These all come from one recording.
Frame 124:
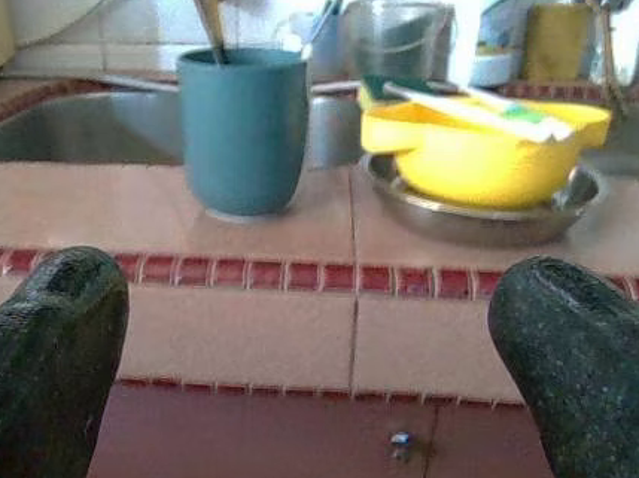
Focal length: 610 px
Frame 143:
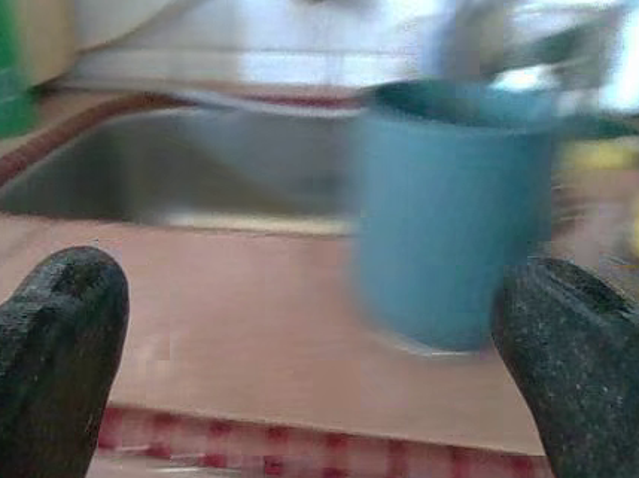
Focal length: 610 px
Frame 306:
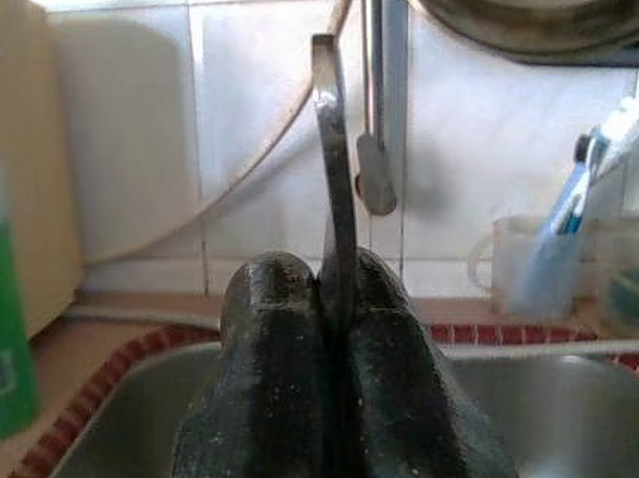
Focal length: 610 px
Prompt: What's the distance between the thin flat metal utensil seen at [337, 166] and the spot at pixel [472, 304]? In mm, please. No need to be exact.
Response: 509mm.

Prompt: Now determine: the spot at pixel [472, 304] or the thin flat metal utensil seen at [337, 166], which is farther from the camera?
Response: The spot at pixel [472, 304].

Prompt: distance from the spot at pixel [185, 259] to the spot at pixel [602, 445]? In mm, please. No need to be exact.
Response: 387mm.

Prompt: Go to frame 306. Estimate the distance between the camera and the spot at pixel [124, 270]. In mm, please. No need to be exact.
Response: 578mm.

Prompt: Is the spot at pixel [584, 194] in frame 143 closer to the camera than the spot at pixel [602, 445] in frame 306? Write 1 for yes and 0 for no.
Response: 1

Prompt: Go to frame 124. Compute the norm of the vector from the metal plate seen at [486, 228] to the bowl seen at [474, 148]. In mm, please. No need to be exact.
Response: 44mm.

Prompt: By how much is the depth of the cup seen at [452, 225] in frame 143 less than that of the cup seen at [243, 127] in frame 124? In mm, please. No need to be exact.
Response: 125mm.

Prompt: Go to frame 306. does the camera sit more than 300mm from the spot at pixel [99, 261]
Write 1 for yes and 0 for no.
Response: 1

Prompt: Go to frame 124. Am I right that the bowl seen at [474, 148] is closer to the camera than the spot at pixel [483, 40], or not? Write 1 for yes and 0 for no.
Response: 1

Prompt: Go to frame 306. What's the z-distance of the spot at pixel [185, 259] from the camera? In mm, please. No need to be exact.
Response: 574mm.

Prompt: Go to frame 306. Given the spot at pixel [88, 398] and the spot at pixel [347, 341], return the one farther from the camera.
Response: The spot at pixel [88, 398].

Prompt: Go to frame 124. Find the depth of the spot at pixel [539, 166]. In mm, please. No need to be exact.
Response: 323mm.

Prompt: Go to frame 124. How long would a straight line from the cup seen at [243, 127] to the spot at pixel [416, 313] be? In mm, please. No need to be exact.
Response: 138mm.

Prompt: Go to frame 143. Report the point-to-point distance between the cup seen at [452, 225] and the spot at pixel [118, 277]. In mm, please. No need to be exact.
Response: 138mm.

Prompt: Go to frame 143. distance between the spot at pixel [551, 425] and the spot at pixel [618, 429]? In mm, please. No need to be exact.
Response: 15mm.

